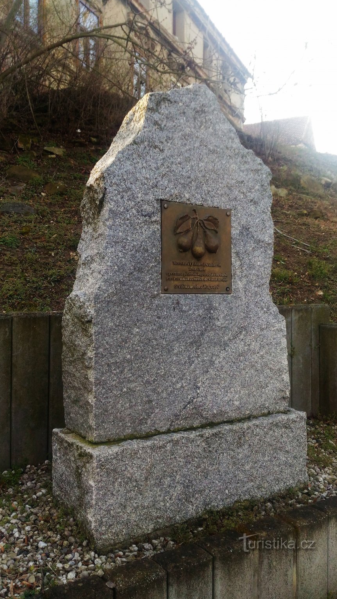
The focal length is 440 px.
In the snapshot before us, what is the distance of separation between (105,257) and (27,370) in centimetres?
110

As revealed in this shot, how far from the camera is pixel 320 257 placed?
5577 mm

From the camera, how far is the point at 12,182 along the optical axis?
567 cm

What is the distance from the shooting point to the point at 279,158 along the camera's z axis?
35.5ft

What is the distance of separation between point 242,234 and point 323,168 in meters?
12.8

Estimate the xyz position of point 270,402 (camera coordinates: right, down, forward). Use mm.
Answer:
(613, 623, 2626)

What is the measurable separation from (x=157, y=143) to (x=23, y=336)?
56.8 inches

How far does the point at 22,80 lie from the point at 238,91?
4.29 meters

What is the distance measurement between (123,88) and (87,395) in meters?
6.55

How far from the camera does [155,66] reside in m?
6.26

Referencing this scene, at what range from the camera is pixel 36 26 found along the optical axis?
6739 mm

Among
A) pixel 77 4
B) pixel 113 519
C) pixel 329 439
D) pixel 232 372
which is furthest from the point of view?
pixel 77 4

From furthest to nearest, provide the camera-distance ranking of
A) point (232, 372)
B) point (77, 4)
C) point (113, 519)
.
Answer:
1. point (77, 4)
2. point (232, 372)
3. point (113, 519)

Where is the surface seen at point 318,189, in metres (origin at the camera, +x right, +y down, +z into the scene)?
(3.36, -2.46, 9.80)

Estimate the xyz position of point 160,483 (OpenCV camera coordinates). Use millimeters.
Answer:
(-42, 913, 2157)

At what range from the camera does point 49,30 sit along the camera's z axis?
6.74m

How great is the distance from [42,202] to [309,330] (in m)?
3.49

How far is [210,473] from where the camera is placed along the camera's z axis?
7.59ft

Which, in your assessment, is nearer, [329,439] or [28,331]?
[28,331]

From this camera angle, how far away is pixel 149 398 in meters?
2.22

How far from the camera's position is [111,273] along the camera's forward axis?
7.00 feet

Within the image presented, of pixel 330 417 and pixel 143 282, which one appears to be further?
pixel 330 417

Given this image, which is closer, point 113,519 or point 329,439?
point 113,519
